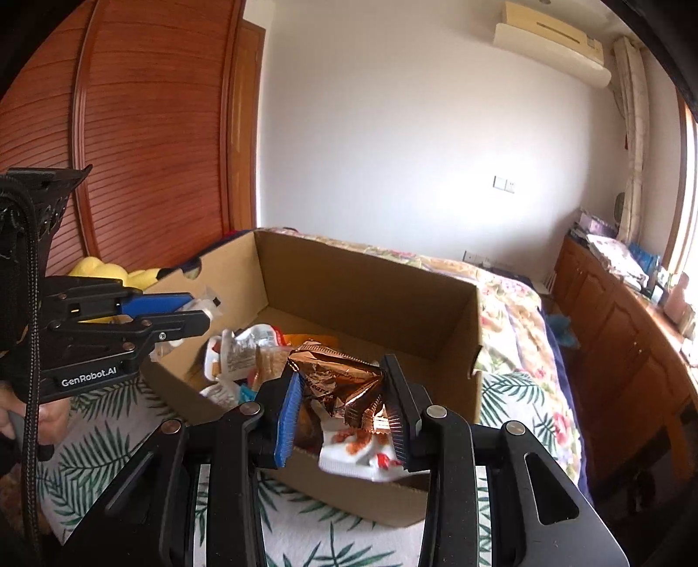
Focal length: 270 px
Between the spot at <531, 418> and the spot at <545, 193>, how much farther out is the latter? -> Roughly 113.6 cm farther from the camera.
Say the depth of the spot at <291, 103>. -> 168.4 cm from the camera.
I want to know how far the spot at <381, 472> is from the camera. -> Somewhere near 10.7 cm.
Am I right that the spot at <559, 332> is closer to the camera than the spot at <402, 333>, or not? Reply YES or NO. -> NO.
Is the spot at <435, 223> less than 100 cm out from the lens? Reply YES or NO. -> NO.
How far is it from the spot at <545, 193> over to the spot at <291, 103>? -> ~197.9 cm
